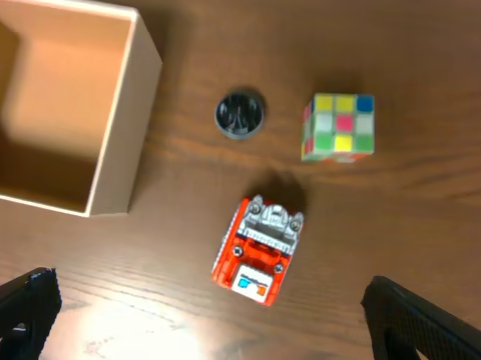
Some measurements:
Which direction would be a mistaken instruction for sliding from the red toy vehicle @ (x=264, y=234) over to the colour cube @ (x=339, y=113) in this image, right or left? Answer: left
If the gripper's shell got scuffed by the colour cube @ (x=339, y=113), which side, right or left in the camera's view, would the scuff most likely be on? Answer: right
